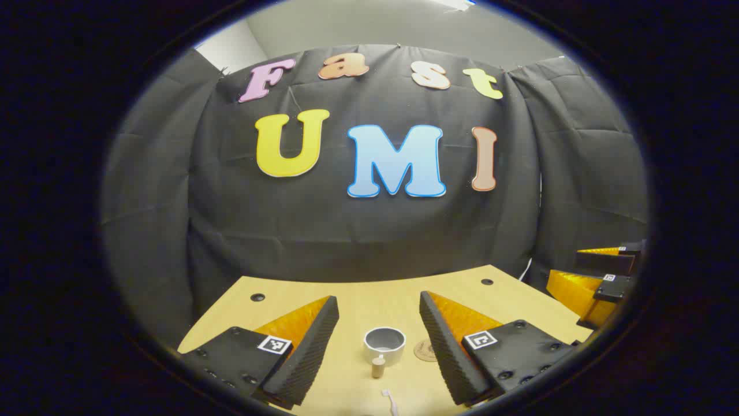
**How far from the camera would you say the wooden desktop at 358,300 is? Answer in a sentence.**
The estimated depth of the wooden desktop at 358,300 from the camera is 51.7 centimetres.

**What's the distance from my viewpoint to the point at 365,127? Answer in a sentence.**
In this image, the depth of the point at 365,127 is roughly 69.0 centimetres.

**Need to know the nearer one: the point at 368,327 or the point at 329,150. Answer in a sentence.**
For the point at 368,327 versus the point at 329,150, closer to the camera is the point at 368,327.

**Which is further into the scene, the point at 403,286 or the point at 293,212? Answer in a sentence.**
Between the point at 403,286 and the point at 293,212, the one lying at greater depth is the point at 293,212.

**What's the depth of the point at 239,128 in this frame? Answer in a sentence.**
Looking through the camera, the point at 239,128 is about 68.5 centimetres away.

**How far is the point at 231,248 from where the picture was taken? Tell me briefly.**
The point at 231,248 sits 69.1 centimetres from the camera.

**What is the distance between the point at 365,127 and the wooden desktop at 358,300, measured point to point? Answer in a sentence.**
A straight line from the point at 365,127 to the wooden desktop at 358,300 would be 73.9 centimetres long.

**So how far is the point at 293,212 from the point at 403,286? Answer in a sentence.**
Measured point to point, the point at 293,212 and the point at 403,286 are 54.1 centimetres apart.

